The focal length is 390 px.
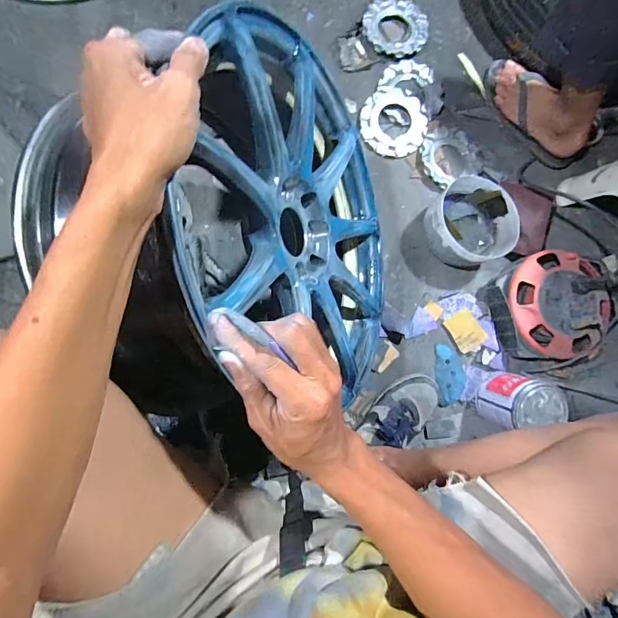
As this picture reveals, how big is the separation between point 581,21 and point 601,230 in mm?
396

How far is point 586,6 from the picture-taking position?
58.8cm

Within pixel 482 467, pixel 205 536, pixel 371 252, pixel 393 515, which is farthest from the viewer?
pixel 371 252

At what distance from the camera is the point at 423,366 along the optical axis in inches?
29.78

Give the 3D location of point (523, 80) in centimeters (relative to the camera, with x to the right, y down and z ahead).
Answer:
(44.0, -46.9, 80.8)

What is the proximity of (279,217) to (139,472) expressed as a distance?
0.946 ft

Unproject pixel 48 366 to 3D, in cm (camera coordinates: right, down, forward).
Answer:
(-14.1, 3.1, 21.3)

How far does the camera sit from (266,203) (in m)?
0.374

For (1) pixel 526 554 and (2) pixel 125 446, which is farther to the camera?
(1) pixel 526 554

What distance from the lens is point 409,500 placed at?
0.328 metres

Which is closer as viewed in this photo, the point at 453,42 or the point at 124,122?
the point at 124,122

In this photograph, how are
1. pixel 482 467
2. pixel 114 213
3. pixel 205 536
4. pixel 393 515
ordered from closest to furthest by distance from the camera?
pixel 114 213
pixel 393 515
pixel 205 536
pixel 482 467

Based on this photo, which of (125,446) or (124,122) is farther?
(125,446)

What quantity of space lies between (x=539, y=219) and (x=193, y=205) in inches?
25.85

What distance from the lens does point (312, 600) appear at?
27.9cm

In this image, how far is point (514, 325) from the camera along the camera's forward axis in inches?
28.33

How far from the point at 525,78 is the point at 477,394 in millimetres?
649

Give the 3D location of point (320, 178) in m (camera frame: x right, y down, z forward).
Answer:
(0.014, -0.164, 0.496)

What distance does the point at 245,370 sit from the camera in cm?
28.0

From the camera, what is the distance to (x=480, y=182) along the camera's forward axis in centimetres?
73.4

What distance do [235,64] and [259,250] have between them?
6.55 inches

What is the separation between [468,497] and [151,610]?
332 mm

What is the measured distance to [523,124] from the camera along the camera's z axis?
81.6 centimetres
